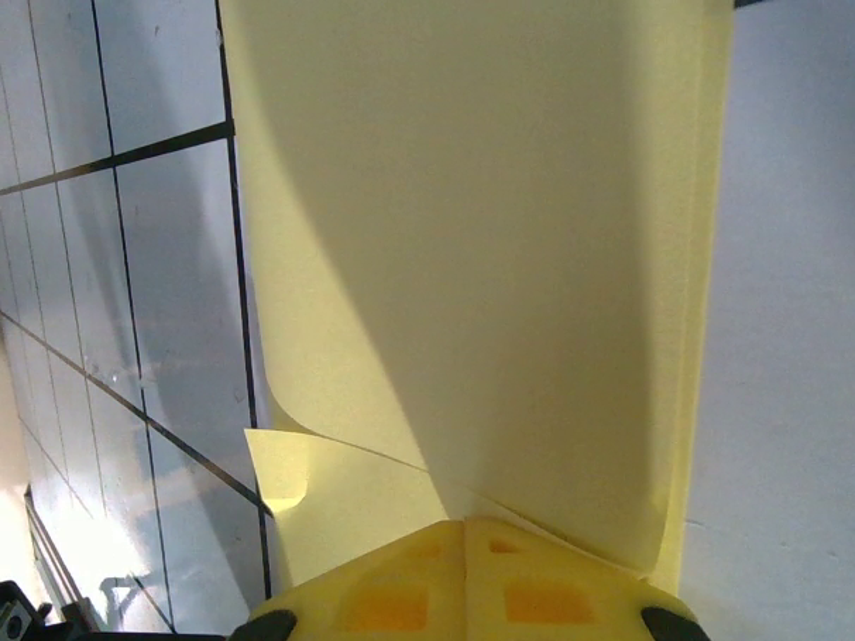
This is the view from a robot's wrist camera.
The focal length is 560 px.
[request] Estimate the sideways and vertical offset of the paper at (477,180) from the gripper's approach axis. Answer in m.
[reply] 0.002 meters to the right, 0.057 meters up
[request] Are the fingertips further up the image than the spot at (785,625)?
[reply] yes
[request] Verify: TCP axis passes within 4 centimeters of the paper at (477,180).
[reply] no
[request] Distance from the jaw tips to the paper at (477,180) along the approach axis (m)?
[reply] approximately 0.017 meters
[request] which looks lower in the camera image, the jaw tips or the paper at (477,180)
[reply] the jaw tips
